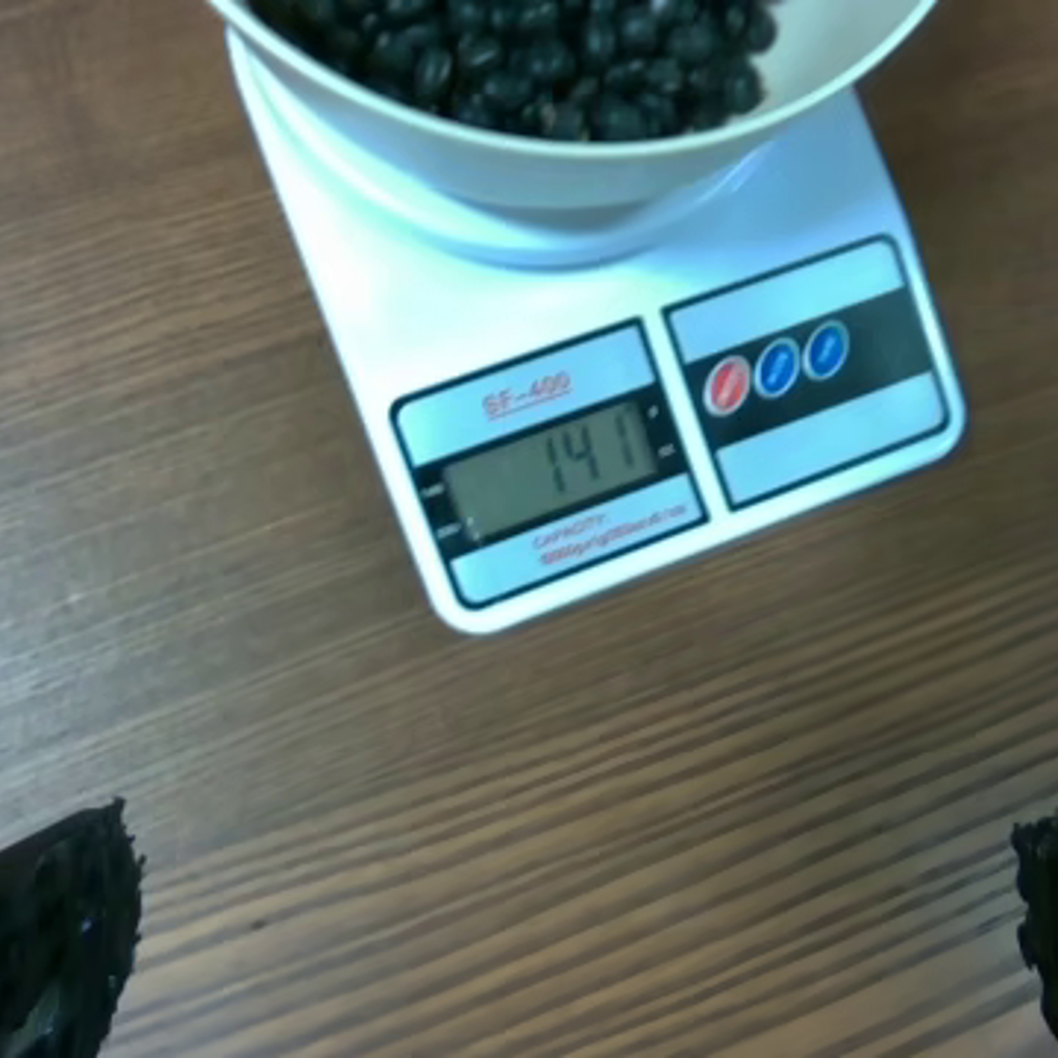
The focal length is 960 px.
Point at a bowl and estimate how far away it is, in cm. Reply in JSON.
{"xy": [486, 166], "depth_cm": 16.9}
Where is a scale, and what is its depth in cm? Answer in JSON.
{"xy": [648, 371], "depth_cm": 24.3}
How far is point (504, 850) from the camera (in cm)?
25.0
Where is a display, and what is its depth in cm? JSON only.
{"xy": [530, 480], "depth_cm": 23.8}
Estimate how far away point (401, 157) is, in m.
0.178
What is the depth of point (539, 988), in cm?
24.9
